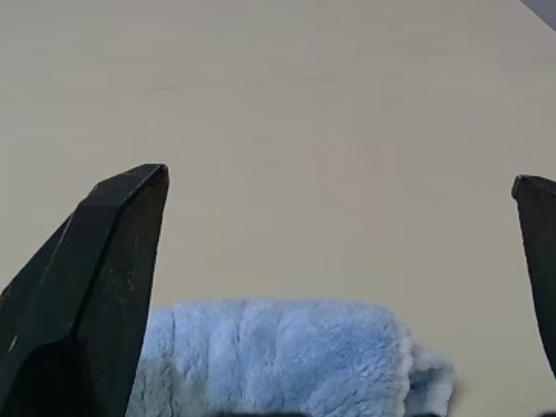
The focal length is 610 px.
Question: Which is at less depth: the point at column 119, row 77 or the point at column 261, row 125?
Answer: point at column 261, row 125

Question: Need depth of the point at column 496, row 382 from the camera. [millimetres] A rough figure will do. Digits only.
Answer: 222

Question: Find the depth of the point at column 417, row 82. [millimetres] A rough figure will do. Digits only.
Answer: 408

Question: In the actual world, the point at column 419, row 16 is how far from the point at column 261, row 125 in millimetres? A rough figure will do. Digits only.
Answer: 210

